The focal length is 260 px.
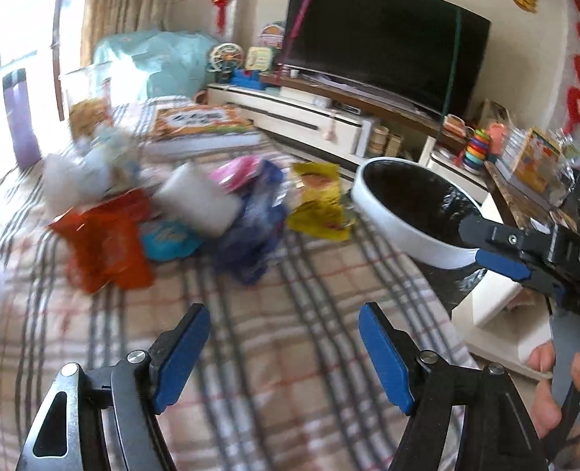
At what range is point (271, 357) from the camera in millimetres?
147

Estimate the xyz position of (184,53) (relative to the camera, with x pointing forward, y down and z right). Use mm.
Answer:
(1400, -1329, -750)

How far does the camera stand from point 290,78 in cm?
134.9

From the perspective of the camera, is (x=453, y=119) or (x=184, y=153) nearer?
(x=184, y=153)

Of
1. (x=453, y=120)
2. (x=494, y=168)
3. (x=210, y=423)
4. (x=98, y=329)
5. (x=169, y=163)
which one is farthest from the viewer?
(x=453, y=120)

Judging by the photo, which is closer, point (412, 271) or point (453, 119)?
point (412, 271)

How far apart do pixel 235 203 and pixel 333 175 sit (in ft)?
0.35

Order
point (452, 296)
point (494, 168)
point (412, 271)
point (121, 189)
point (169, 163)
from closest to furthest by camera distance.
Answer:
1. point (121, 189)
2. point (412, 271)
3. point (452, 296)
4. point (169, 163)
5. point (494, 168)

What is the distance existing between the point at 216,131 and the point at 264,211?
230 millimetres

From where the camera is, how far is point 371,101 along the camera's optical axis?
120.1 cm

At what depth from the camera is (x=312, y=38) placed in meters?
1.24

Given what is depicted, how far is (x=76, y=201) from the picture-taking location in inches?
6.69

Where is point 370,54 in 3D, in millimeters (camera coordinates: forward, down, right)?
(1152, -1036, 468)

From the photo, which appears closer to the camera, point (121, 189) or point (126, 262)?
point (126, 262)

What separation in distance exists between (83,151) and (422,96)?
4.935ft

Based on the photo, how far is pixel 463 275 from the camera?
0.767 ft

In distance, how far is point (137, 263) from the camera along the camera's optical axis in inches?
6.52

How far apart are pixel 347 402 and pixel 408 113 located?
4.660 ft

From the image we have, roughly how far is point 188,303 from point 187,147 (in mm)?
238

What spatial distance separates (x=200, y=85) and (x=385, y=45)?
127.5cm

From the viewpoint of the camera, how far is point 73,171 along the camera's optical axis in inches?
6.03

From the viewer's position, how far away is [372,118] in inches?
50.94

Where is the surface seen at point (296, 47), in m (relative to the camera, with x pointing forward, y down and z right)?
(1.314, -1.199, 0.053)
